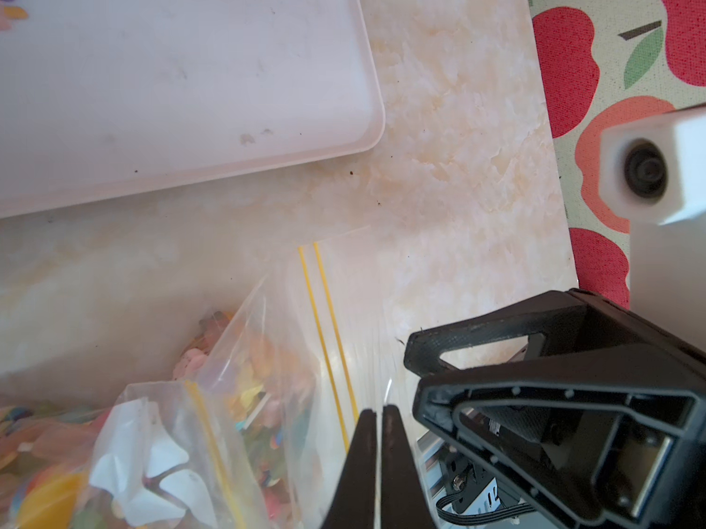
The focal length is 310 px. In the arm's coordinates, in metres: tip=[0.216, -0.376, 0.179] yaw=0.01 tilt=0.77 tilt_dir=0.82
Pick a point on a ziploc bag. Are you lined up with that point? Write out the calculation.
Ziploc bag: at (170, 476)
Going straight down, the gripper lands at: (248, 328)
Error right in the image ≈ -0.049 m
Error up in the image ≈ -0.033 m
Image right, in the arm's axes = (cos(yaw), sin(yaw)) = (cos(0.01), sin(0.01)) = (1.000, 0.010)
Image up, in the arm's axes = (-sin(yaw), cos(yaw)) = (-0.010, 1.000)
Move = error right · image right + error up · image up = -0.049 · (1.000, 0.010) + (-0.033) · (-0.010, 1.000) = (-0.049, -0.033) m
Target = tip + move = (0.216, -0.376) + (-0.049, -0.033) = (0.167, -0.409) m
Distance to move = √((-0.049)² + (-0.033)²) = 0.059 m
Lined up (within 0.02 m)? 0.059 ≥ 0.02, so no
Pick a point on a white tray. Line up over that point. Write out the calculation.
White tray: at (161, 79)
Going straight down, the gripper lands at: (248, 328)
Error right in the image ≈ -0.059 m
Error up in the image ≈ 0.159 m
Image right, in the arm's axes = (cos(yaw), sin(yaw)) = (cos(0.01), sin(0.01)) = (1.000, 0.010)
Image up, in the arm's axes = (-sin(yaw), cos(yaw)) = (-0.010, 1.000)
Move = error right · image right + error up · image up = -0.059 · (1.000, 0.010) + 0.159 · (-0.010, 1.000) = (-0.061, 0.158) m
Target = tip + move = (0.216, -0.376) + (-0.061, 0.158) = (0.155, -0.218) m
Distance to move = √((-0.061)² + 0.158²) = 0.169 m
Already lined up (within 0.02 m)? 0.169 ≥ 0.02, so no
